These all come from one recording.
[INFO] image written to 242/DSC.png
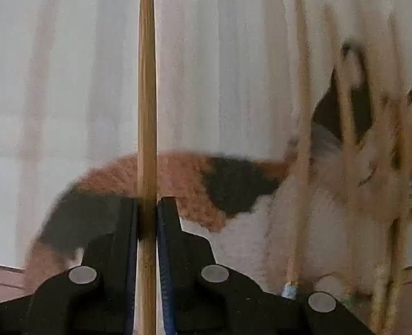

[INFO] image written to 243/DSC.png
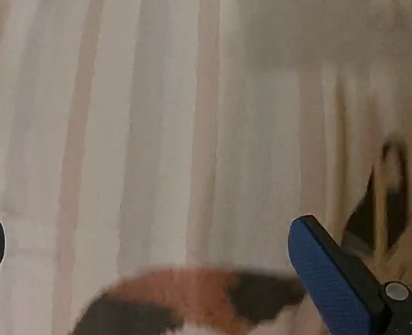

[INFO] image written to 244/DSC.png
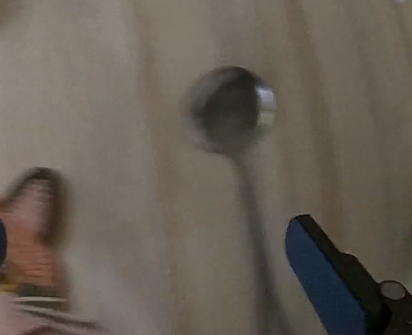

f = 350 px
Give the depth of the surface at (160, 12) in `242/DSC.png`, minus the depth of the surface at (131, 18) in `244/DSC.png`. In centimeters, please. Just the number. 3.2
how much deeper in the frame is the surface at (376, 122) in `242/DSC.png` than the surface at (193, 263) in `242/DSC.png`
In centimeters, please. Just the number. 10.9
